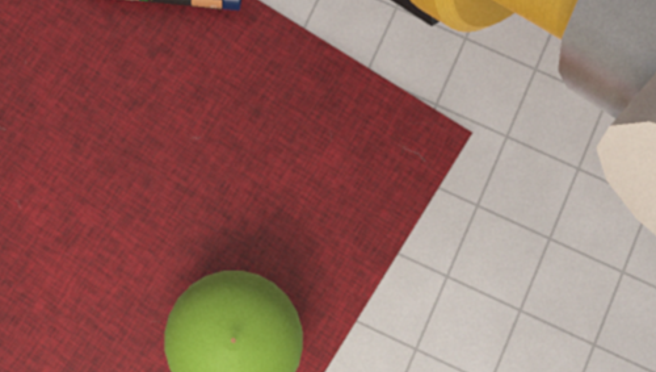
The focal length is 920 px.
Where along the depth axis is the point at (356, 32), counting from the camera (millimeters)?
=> 573 mm
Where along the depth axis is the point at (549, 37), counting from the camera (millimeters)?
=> 584 mm
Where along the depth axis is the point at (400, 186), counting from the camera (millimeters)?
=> 559 mm
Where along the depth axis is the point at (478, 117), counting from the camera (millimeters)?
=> 572 mm
